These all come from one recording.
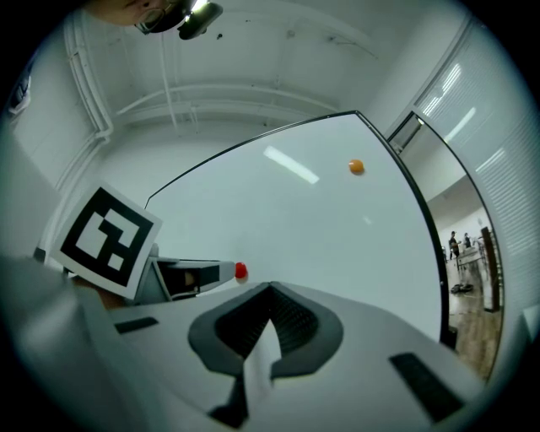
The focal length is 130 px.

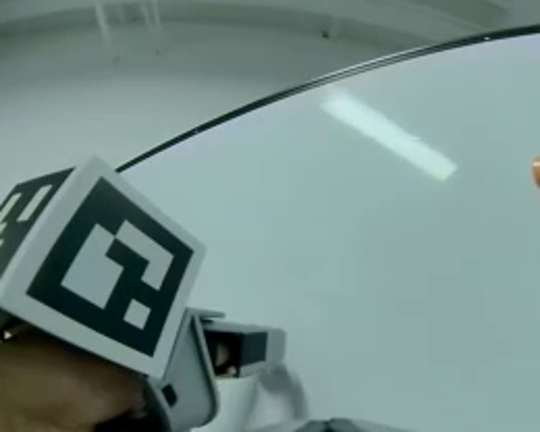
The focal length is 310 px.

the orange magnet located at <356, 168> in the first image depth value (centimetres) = 21.7
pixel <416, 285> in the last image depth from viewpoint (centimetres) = 22.5
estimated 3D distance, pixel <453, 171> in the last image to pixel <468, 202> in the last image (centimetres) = 3.7
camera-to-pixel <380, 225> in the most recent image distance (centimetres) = 27.0
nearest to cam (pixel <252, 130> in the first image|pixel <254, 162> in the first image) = pixel <254, 162> in the first image
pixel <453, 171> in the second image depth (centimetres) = 25.8
